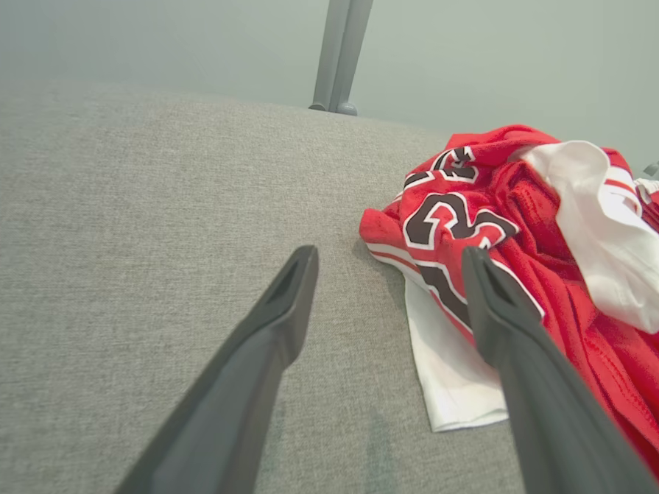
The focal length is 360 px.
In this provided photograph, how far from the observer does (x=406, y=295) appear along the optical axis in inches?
7.99

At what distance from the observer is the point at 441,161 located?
0.20m

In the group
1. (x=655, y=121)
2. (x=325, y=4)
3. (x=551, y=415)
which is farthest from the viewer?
(x=655, y=121)

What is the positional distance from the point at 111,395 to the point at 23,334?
0.04 m

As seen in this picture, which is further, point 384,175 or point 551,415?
point 384,175

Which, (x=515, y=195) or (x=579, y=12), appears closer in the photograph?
(x=515, y=195)

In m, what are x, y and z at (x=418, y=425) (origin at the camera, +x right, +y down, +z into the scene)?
(0.040, 0.080, 0.158)

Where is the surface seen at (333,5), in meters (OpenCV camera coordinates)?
(0.006, -0.374, 0.543)

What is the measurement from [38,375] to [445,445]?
0.543ft

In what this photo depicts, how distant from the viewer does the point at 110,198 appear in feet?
0.69

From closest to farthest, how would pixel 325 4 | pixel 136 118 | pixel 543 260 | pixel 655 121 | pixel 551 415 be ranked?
pixel 551 415
pixel 543 260
pixel 136 118
pixel 325 4
pixel 655 121

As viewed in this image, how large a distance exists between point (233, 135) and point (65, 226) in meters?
0.13

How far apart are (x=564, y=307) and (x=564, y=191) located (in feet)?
0.18

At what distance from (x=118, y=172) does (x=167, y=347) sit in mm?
121

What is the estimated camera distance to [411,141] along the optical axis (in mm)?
336

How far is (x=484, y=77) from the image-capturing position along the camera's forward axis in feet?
2.10

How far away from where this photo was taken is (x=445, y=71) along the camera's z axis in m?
0.63

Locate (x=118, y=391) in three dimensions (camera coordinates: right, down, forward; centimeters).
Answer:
(-8.0, 5.5, 14.7)

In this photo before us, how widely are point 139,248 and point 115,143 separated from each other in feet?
0.31

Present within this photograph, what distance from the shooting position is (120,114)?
0.882ft

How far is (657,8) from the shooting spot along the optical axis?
1.816 ft

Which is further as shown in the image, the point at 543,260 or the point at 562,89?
the point at 562,89

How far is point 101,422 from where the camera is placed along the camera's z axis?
139mm
